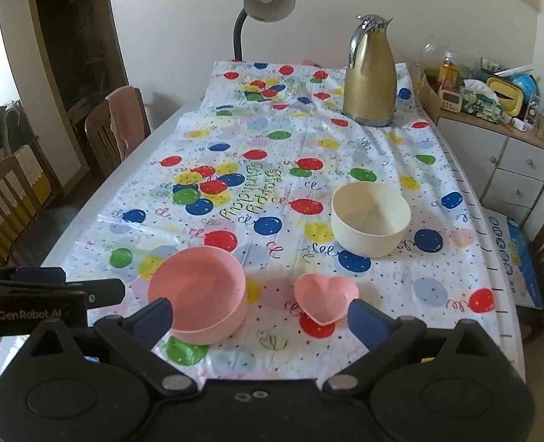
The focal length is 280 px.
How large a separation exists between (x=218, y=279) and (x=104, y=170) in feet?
2.851

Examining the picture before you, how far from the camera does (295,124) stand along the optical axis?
0.652 metres

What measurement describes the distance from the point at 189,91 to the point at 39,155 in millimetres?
1255

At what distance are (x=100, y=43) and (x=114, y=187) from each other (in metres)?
2.784

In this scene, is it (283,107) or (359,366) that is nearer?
(359,366)

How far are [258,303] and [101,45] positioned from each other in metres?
3.185

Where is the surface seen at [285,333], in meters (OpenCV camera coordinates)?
(0.016, 0.126, 0.299)

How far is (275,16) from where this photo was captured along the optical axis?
2.082 ft

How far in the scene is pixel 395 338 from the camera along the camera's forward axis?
0.074 metres

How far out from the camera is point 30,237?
0.889 meters

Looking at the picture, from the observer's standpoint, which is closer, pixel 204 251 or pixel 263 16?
pixel 204 251

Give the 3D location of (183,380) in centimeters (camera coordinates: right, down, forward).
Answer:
(-2.0, 3.6, 5.4)

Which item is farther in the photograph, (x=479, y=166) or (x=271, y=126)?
(x=479, y=166)

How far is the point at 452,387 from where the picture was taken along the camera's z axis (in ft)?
0.153

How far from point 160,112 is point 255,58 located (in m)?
0.552

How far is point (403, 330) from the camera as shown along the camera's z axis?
3.08 inches

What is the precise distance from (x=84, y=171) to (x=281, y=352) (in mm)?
2418

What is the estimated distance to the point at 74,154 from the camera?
186.7 centimetres

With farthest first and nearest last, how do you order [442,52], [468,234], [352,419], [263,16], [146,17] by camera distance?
[146,17]
[442,52]
[263,16]
[468,234]
[352,419]

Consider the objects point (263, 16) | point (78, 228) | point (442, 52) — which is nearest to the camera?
point (78, 228)

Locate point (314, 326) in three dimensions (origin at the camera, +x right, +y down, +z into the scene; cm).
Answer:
(5.0, 11.9, 30.4)

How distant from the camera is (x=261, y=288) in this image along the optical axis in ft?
1.122

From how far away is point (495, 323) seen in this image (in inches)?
10.43
